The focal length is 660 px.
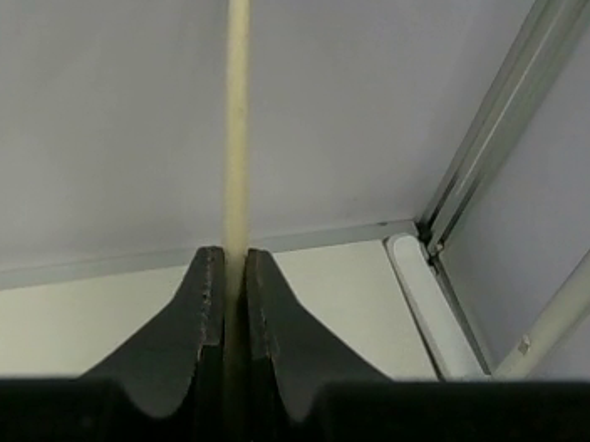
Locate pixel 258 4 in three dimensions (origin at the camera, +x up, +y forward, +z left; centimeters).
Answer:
(14.8, 44.0, 2.5)

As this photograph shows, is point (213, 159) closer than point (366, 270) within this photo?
Yes

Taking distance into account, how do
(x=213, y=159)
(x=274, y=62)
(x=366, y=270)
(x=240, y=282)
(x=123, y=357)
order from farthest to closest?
1. (x=366, y=270)
2. (x=213, y=159)
3. (x=274, y=62)
4. (x=240, y=282)
5. (x=123, y=357)

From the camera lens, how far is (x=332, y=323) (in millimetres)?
633

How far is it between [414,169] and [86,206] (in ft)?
1.04

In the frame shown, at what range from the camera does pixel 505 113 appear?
0.58m

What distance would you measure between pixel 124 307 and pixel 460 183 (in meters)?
0.35

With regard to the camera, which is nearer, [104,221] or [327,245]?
[104,221]

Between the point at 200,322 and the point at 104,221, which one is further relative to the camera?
the point at 104,221

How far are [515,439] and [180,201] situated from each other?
581 mm

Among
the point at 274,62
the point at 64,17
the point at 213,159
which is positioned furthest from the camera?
the point at 213,159

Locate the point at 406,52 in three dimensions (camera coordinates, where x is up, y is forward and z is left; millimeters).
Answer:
(133, 518, -87)

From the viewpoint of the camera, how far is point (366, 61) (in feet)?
1.68

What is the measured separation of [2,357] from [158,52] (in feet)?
1.01

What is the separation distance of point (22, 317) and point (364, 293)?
32.4 cm

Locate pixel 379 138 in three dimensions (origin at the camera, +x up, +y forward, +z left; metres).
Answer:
(0.076, 0.600, -0.076)

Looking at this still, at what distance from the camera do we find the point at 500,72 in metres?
0.57

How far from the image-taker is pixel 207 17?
43.7 cm

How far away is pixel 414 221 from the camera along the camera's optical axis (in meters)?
0.73

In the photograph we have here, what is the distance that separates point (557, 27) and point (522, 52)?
0.131 ft

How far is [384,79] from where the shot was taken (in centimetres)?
53.6

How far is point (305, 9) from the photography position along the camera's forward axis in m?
0.46

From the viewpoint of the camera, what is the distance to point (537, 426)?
0.112 ft
